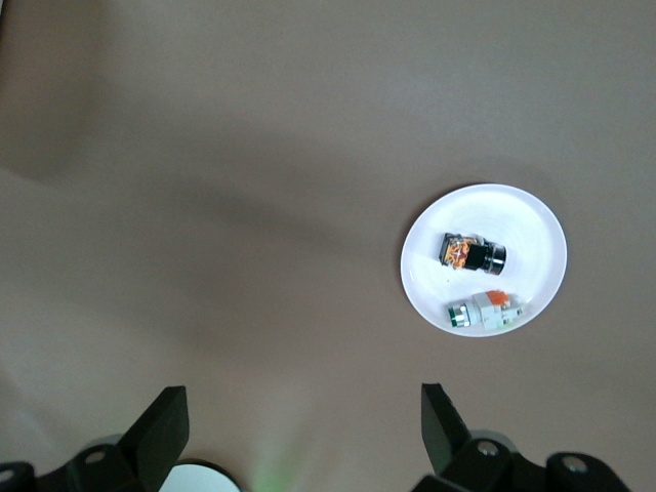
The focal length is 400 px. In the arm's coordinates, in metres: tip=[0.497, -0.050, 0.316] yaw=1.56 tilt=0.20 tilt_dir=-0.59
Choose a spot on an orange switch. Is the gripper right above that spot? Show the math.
Orange switch: at (472, 253)
Spot straight below the gripper: (348, 222)
Gap right in the image ≈ 0.137 m
Gap up in the image ≈ -0.028 m
Image right, in the arm's axes = (cos(yaw), sin(yaw)) = (cos(1.56), sin(1.56)) = (0.011, 1.000)
Image up, in the arm's axes = (-sin(yaw), cos(yaw)) = (-1.000, 0.011)
Move = gap right × image right + gap up × image up = 0.137 × (0.011, 1.000) + (-0.028) × (-1.000, 0.011) = (0.030, 0.137) m
Goal = tip + move = (0.497, -0.050) + (0.030, 0.137) = (0.527, 0.087) m
Distance to move = √(0.030² + 0.137²) = 0.140 m
Lined up (within 0.02 m)? 0.140 ≥ 0.02, so no
